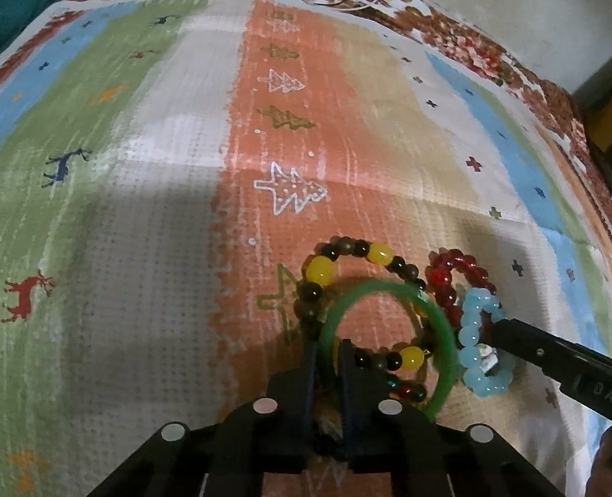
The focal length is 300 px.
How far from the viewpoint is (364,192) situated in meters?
0.189

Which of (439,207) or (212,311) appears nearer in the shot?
(212,311)

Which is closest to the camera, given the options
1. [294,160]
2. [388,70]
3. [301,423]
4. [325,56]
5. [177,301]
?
[301,423]

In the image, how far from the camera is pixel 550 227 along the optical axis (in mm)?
271

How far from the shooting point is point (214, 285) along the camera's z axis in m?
0.129

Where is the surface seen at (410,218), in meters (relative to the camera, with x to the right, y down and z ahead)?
(0.070, -0.021, 0.191)

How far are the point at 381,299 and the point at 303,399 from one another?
0.085 m

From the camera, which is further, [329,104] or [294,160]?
[329,104]

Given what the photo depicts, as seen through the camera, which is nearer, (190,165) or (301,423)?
(301,423)

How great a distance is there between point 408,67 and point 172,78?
330 mm

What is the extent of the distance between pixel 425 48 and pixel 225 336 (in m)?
0.629

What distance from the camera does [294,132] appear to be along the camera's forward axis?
198 millimetres

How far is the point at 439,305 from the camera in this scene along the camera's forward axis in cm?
16.0

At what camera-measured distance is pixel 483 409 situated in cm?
13.4

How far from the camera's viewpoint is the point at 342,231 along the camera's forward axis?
0.167 m

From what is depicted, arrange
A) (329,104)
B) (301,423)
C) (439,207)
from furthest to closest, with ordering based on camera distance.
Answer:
(329,104), (439,207), (301,423)

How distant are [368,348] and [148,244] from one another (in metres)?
0.117

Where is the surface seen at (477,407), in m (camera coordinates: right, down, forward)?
(0.100, 0.091, 0.134)

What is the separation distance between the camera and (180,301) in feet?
0.393

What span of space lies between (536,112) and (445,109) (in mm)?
644

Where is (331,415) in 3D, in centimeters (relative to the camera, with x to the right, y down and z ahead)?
(1.0, 7.2, 11.3)

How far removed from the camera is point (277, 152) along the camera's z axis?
0.182m

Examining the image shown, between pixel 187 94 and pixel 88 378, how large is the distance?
0.638ft
